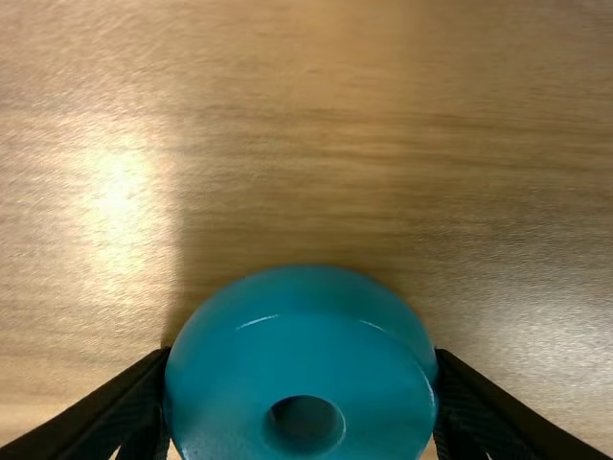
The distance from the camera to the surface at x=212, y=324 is 2.8 in.
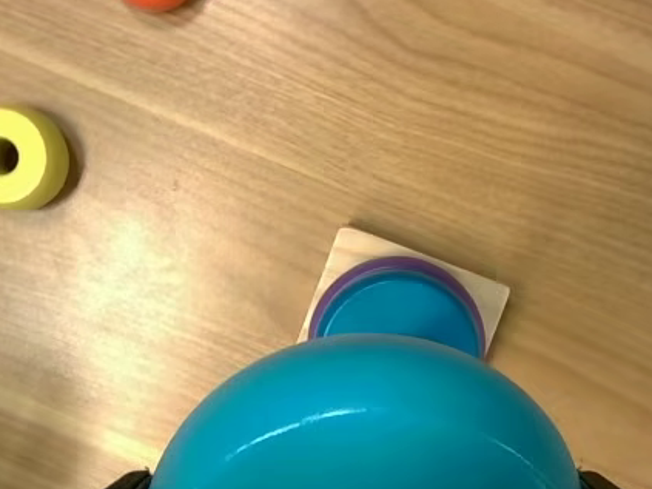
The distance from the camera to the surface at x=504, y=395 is 3.0 in.
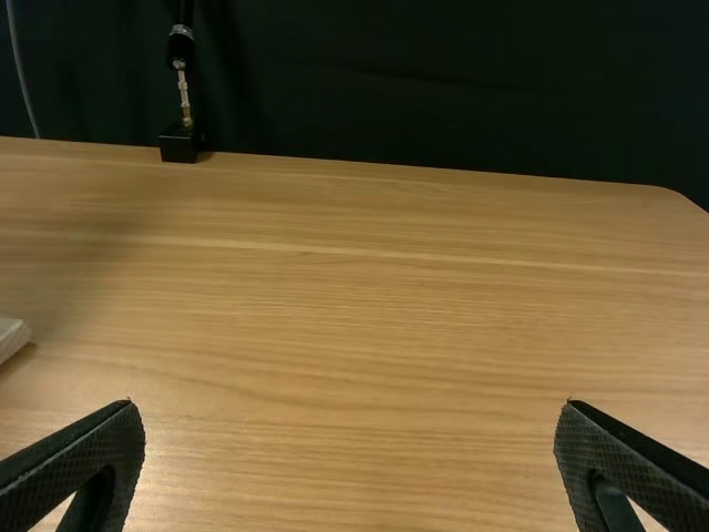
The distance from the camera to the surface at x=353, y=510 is 8.7 in.
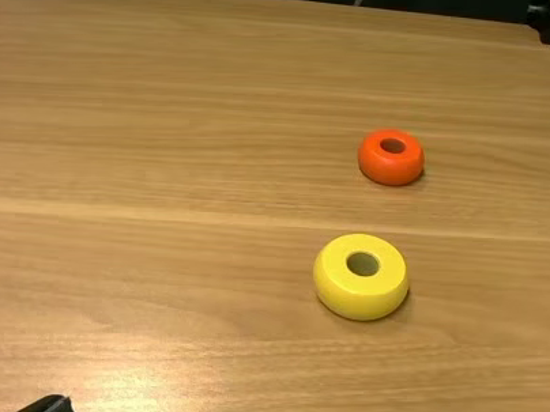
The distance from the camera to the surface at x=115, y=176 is 13.2 in.
